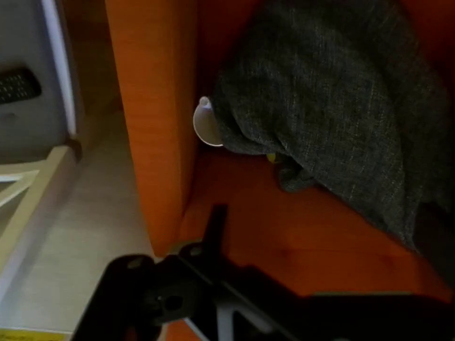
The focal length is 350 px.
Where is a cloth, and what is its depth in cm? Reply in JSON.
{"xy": [327, 85], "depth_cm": 53.5}
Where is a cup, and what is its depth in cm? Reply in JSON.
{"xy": [205, 125], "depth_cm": 62.4}
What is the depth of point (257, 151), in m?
0.572
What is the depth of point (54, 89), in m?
0.675
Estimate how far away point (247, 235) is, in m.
0.615
